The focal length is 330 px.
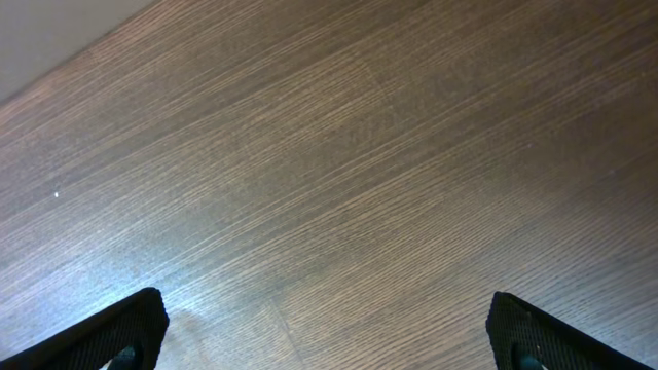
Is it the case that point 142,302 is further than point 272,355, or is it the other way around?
point 272,355

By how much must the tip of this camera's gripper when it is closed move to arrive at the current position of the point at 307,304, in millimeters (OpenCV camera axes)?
(-15, 65, 181)

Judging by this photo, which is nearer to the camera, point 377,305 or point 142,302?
point 142,302

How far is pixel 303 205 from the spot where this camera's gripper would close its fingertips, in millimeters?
189

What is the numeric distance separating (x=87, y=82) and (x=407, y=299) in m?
0.348

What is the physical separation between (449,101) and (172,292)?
0.944 feet

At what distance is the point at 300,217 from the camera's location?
11.11 inches

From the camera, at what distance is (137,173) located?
29.8cm

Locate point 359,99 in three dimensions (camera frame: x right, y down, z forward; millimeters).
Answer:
(29, -72, 285)

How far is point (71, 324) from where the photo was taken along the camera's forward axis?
0.293 meters

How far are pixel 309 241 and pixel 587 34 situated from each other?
0.286m

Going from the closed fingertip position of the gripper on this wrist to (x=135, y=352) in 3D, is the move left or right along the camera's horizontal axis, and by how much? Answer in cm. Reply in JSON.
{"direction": "left", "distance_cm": 4.7}

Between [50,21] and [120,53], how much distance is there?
53 mm

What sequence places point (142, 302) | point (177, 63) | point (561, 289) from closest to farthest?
point (142, 302) < point (561, 289) < point (177, 63)

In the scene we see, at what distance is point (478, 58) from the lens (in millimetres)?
279

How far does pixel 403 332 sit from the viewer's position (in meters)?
0.268

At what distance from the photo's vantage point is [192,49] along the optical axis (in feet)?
0.993

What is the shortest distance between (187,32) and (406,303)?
1.006 ft

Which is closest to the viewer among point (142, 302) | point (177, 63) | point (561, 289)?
point (142, 302)

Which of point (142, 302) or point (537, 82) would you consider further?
point (537, 82)

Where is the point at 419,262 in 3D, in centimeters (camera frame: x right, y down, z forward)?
(7.6, 6.4, 27.1)

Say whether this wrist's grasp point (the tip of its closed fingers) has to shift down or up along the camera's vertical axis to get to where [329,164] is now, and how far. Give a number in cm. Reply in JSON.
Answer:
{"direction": "up", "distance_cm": 5.1}

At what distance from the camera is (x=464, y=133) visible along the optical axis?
275mm

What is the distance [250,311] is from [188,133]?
0.541 feet

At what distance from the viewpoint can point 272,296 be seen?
27.9cm

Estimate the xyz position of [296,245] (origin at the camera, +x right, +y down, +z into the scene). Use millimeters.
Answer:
(-25, 51, 281)

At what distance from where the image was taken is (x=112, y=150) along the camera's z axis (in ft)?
0.992
